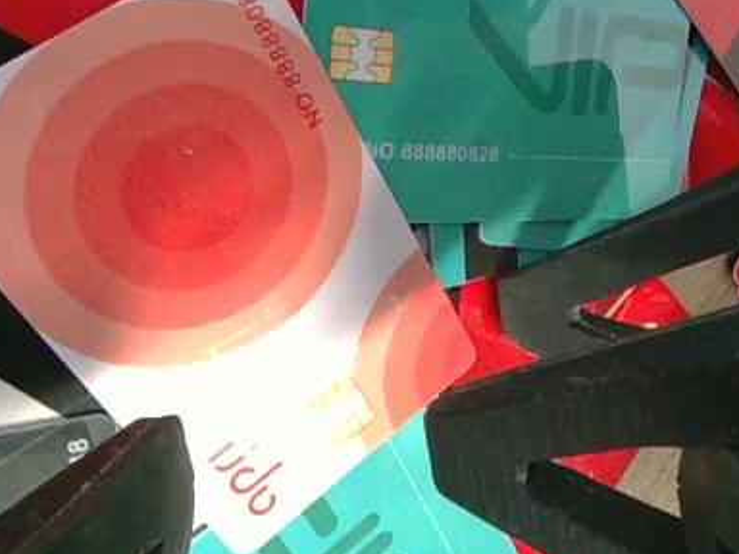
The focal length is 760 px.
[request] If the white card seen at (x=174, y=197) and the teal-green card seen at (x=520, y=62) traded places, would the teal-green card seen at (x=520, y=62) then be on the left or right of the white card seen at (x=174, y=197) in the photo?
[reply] left
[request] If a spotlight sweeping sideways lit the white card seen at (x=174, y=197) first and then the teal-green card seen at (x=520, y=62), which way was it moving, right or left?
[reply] right
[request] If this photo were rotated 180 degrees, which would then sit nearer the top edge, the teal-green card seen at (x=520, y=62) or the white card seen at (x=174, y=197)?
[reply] the white card
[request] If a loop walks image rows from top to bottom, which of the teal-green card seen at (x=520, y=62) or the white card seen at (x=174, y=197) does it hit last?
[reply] the white card
